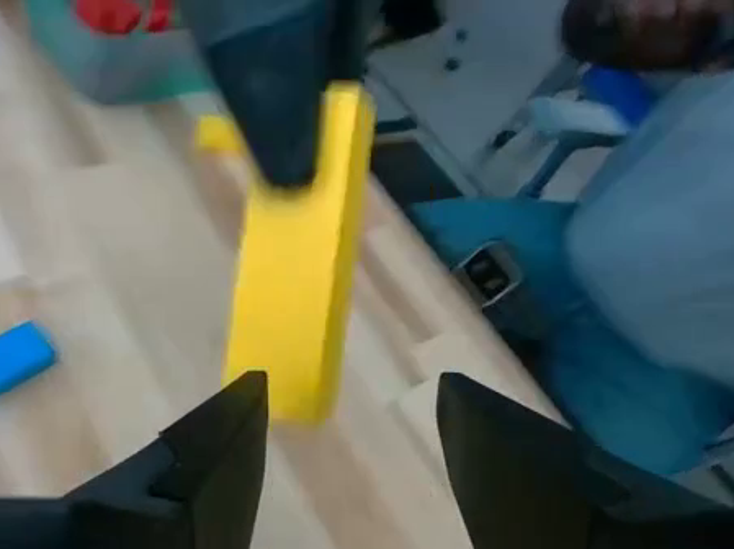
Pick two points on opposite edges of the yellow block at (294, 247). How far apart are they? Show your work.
Real size: about 2.8 cm
Edge pixels: (243, 240), (354, 256)
Apparent size = sqrt((354 - 243)^2 + (256 - 240)^2) = 112 px
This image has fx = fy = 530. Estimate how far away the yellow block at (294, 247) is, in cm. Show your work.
Depth = focal length * real size / apparent size = 530 * 2.8 / 112 = 13.2 cm
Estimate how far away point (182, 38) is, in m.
0.411
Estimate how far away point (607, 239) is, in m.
0.796
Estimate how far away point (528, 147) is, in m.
2.575
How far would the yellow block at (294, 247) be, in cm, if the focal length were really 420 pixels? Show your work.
Depth = focal length * real size / apparent size = 420 * 2.8 / 112 = 10.5 cm
